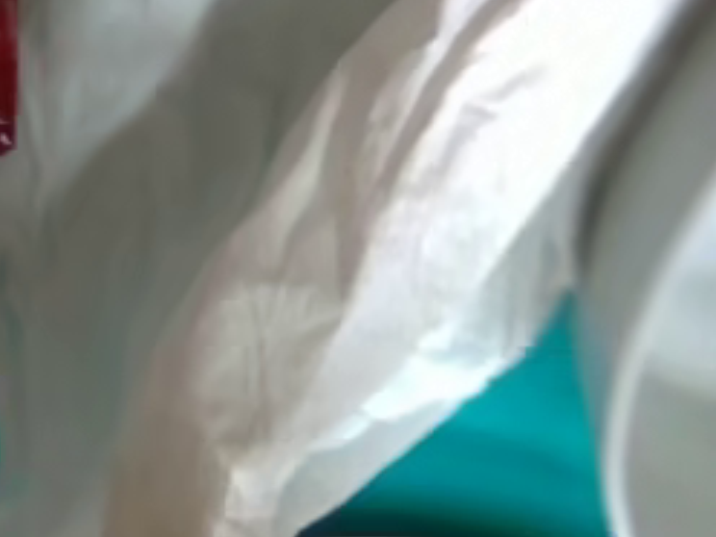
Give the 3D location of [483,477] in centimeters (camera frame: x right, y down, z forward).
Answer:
(2.1, 3.6, 16.7)

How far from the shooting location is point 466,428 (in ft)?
0.522

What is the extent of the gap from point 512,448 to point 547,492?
14 mm

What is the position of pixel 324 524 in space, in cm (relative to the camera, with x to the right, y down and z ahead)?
(-0.6, 4.4, 16.2)

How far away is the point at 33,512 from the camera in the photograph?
136 mm

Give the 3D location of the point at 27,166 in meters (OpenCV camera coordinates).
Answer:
(-0.042, -0.013, 0.115)

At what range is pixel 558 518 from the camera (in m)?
0.176

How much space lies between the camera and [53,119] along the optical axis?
112mm

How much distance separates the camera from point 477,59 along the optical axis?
10.5 centimetres

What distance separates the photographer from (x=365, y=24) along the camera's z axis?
111mm

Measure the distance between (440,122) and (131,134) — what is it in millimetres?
37

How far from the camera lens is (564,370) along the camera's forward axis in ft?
0.513

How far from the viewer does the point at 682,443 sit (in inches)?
5.74

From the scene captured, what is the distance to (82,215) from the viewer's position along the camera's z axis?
0.390 ft
